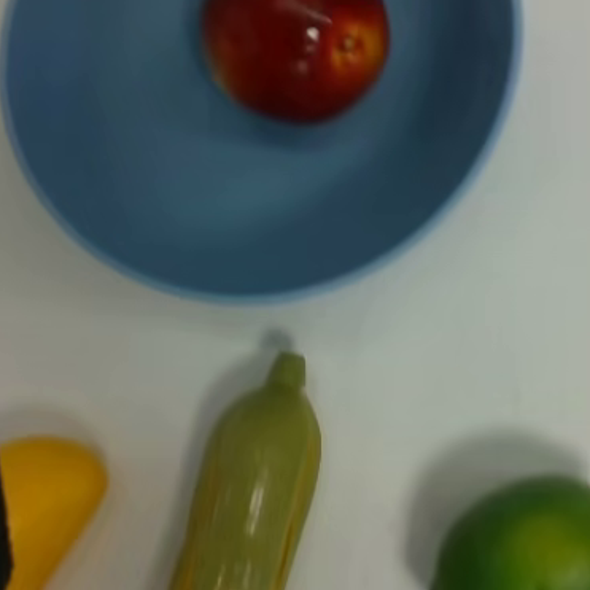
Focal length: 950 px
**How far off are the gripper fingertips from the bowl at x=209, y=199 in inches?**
around 12.9 inches

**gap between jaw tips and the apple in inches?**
around 11.2 inches

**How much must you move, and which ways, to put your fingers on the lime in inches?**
2.1 inches to the right; 6.2 inches down; 7.1 inches forward

